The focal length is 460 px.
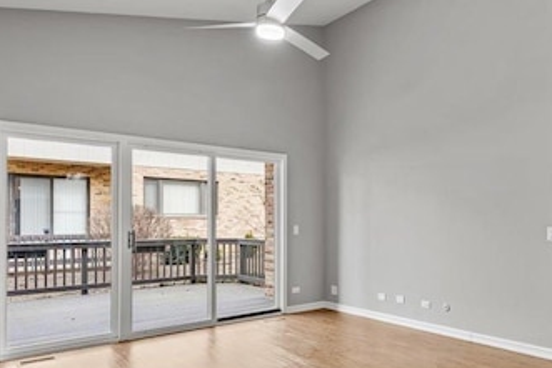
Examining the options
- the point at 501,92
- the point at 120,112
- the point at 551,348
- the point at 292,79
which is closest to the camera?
the point at 551,348

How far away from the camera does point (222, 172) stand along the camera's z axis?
625 centimetres

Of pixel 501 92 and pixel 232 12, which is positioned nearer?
pixel 501 92

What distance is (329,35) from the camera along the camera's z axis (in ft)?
23.3

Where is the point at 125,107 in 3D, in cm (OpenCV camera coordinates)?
(-160, -83, 561)

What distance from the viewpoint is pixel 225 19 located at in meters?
6.01

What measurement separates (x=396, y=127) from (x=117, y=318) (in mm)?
3964

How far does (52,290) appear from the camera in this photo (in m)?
5.97

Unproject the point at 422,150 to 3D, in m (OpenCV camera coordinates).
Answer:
(1.79, -0.40, 5.34)

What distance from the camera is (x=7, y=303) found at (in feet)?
16.4

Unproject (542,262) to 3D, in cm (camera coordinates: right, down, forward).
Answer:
(252, 73, 391)

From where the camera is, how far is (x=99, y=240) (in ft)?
18.2

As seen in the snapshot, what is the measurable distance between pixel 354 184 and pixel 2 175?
3.95 metres

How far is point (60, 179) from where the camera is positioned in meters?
5.48

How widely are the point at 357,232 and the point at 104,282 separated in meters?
3.18

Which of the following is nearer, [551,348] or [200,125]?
[551,348]

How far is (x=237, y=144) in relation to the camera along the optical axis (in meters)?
6.31

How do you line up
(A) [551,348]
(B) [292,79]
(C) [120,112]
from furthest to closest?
(B) [292,79] → (C) [120,112] → (A) [551,348]

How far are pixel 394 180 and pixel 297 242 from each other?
69.2 inches

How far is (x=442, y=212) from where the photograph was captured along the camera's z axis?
499 centimetres

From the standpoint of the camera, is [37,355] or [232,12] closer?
[37,355]

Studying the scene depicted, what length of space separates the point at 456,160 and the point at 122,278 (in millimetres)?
3935

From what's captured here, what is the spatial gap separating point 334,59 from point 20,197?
4327 millimetres
